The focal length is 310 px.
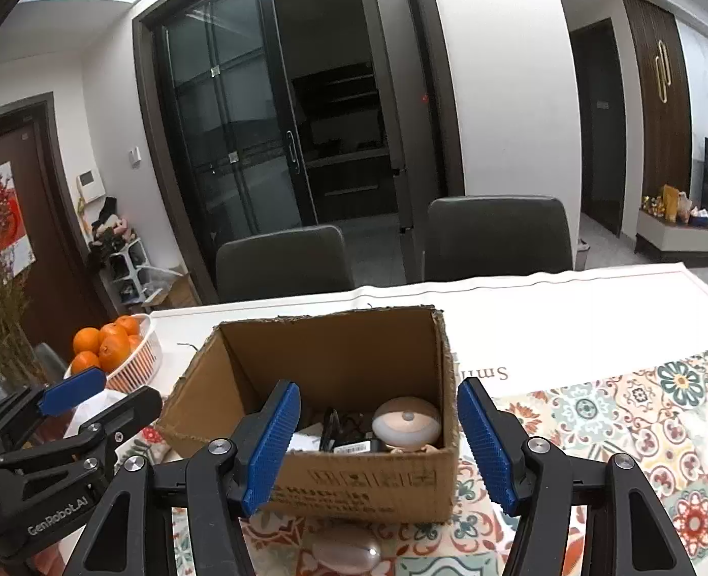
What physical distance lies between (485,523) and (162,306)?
1.824 meters

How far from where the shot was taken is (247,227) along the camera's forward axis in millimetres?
1644

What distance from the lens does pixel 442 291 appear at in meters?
0.568

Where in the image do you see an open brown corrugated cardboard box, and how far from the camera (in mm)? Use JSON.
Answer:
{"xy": [351, 482], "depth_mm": 175}

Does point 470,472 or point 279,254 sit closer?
point 470,472

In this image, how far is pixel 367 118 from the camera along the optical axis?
9.610 feet

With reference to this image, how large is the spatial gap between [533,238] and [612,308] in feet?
0.990

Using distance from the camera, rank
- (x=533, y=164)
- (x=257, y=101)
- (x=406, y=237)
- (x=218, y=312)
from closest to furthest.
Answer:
1. (x=218, y=312)
2. (x=533, y=164)
3. (x=257, y=101)
4. (x=406, y=237)

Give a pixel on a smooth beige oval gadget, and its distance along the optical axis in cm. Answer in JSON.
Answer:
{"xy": [406, 423], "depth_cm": 27.7}

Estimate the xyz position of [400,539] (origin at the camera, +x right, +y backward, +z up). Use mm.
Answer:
(38, -214, -227)

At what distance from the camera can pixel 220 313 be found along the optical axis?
0.674 m

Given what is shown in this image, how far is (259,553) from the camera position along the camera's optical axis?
215 millimetres

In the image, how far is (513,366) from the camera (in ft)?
1.208

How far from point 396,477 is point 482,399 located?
114mm

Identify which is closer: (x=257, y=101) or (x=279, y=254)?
(x=279, y=254)

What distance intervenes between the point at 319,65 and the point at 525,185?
264.9 cm

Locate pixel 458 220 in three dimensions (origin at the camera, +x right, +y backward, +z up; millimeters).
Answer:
(251, -717, 165)

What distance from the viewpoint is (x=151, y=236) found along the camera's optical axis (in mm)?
1615

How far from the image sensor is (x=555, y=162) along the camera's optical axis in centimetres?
110.7
